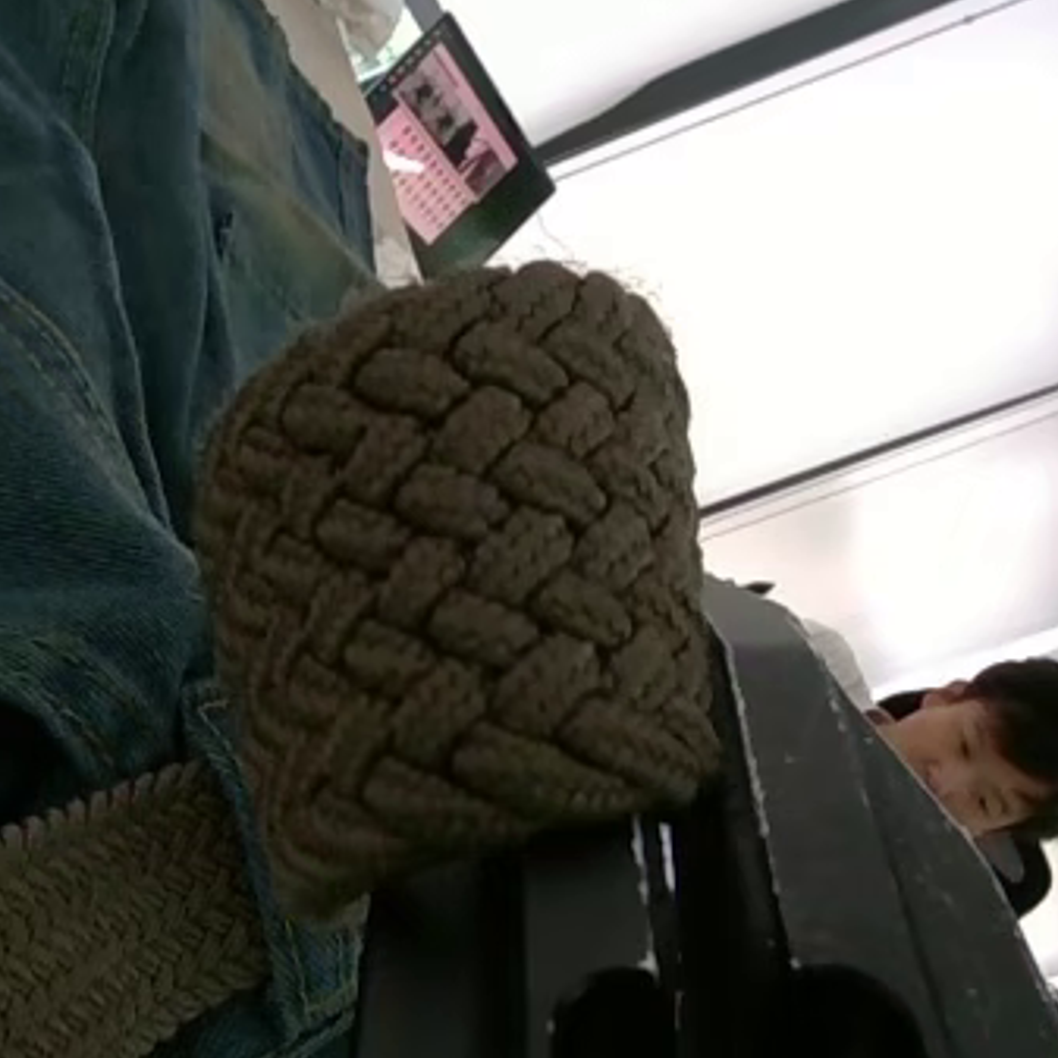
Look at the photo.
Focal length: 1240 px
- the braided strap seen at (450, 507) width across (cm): 3
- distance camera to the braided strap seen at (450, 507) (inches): 3
